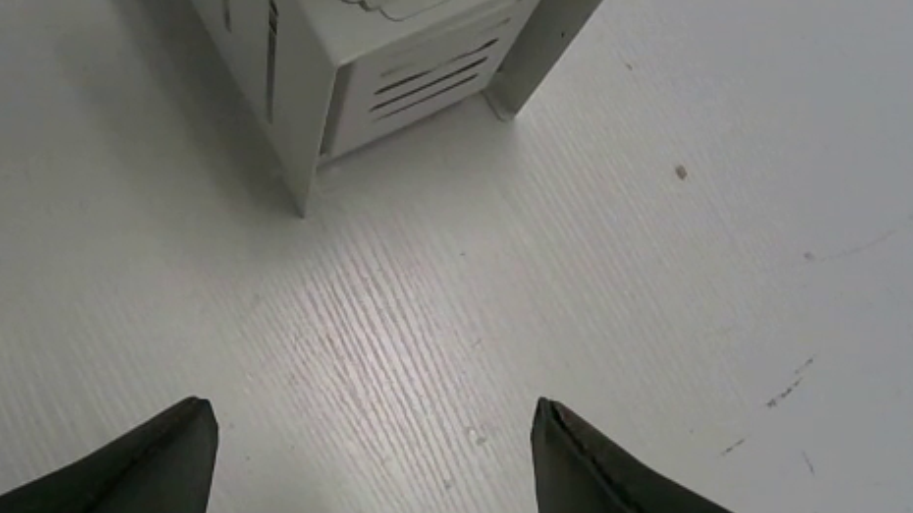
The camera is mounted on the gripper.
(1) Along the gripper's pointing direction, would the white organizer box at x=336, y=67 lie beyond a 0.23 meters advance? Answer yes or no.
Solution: No.
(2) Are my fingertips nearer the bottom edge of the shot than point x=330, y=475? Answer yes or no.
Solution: No.
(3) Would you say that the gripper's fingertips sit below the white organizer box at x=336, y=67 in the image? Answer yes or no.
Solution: Yes.
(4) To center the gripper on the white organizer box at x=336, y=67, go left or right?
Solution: left
